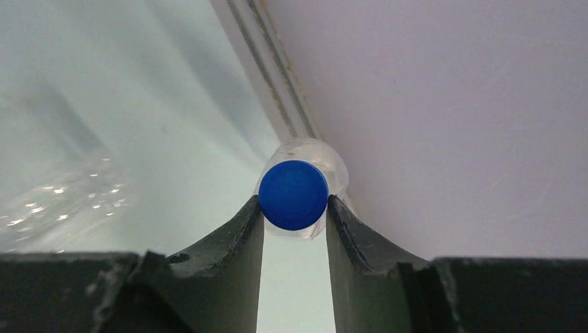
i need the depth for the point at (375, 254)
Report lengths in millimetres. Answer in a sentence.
The camera sees the point at (375, 254) at a depth of 78 millimeters.

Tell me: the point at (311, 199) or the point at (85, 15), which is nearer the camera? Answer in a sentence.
Of the point at (311, 199) and the point at (85, 15), the lower depth value goes to the point at (311, 199).

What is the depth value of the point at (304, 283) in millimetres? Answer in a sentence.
The point at (304, 283) lies at roughly 384 millimeters from the camera.

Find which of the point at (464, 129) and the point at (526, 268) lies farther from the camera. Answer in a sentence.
When the point at (464, 129) and the point at (526, 268) are compared by camera distance, the farther is the point at (464, 129).

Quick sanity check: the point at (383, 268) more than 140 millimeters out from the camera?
No.

